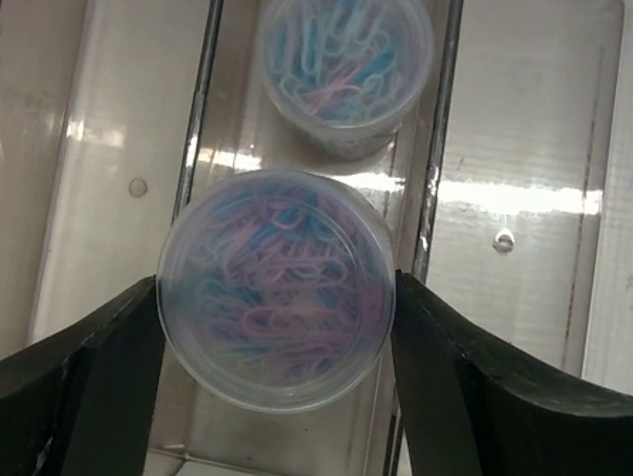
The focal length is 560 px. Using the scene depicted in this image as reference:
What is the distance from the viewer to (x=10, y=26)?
19.6cm

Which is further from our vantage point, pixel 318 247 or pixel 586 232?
pixel 586 232

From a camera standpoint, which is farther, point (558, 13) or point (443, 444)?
point (558, 13)

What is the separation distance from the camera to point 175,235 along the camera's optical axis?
0.139m

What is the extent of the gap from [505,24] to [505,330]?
12.6 centimetres

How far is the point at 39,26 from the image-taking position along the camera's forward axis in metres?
0.212

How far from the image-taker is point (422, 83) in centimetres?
18.8

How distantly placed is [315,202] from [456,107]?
0.394 feet

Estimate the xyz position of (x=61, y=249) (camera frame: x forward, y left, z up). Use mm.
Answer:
(241, 111, -5)

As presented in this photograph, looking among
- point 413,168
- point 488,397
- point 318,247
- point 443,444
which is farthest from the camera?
point 413,168

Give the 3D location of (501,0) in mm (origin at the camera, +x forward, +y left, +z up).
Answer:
(234, -78, 100)

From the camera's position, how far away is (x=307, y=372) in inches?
5.40

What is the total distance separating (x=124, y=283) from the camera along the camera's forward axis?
242mm

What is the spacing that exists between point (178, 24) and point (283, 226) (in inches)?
5.99

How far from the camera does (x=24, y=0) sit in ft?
0.658

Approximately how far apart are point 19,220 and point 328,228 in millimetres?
149

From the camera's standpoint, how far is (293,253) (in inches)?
5.44

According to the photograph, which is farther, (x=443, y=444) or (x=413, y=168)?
(x=413, y=168)

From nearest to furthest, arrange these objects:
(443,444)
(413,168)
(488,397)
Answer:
(488,397), (443,444), (413,168)

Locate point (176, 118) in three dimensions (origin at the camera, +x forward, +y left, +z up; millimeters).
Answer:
(245, 62, 53)

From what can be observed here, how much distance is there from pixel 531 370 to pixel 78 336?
0.076 metres

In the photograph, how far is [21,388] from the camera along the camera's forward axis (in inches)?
2.99

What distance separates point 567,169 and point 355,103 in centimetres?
9.8
